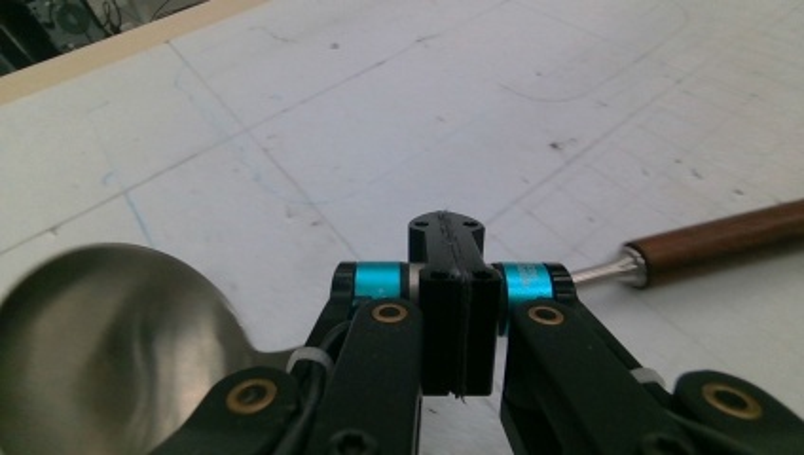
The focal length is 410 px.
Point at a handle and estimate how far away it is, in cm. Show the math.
Location: (719, 243)
Opposite edges: (713, 222), (724, 267)
Apparent span = sqrt((724 - 713)^2 + (267 - 222)^2) = 46 px
Actual span: about 1.7 cm
Depth = focal length * actual span / apparent span = 410 * 1.7 / 46 = 15.2 cm
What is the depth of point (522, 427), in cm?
6.8
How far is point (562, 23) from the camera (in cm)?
26.0
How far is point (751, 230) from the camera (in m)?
0.14
